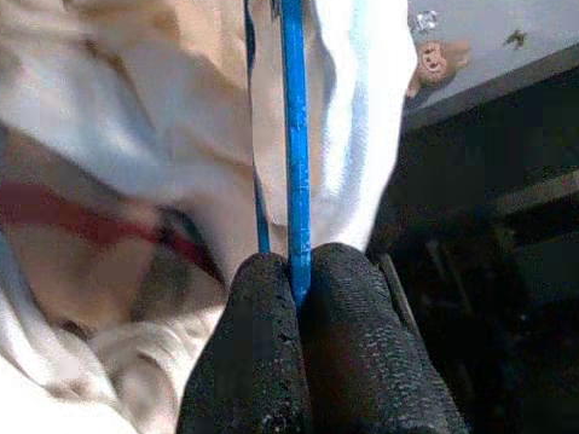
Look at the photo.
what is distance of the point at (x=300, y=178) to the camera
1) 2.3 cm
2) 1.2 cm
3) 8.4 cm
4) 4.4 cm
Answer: 3
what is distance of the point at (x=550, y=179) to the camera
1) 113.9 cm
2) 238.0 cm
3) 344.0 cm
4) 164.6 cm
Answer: 1
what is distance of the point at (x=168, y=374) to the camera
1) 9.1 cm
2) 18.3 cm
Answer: 2
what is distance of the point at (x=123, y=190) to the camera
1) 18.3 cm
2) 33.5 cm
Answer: 1
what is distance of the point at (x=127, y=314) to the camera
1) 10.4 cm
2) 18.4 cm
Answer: 2
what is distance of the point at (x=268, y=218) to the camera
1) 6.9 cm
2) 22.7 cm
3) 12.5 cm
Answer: 3
